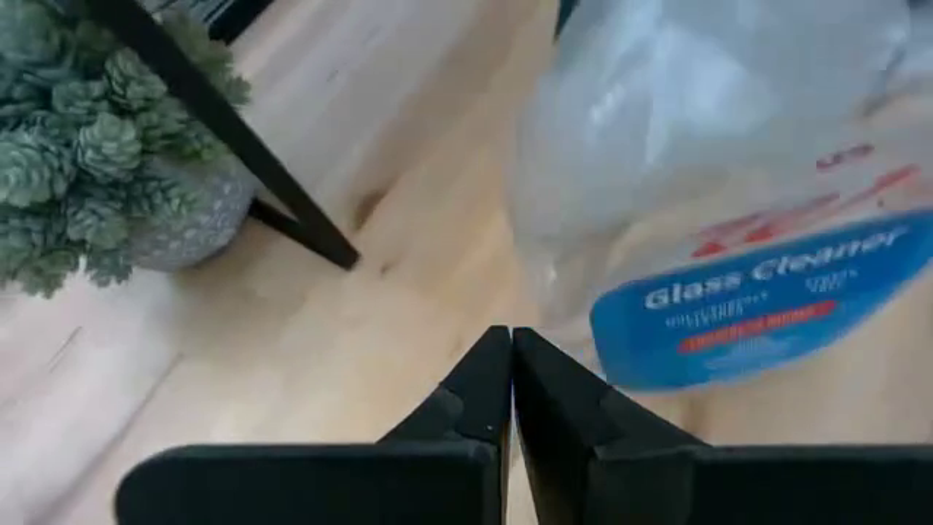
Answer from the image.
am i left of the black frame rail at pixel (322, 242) No.
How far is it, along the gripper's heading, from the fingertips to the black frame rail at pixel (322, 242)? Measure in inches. About 4.9 inches, forward only.
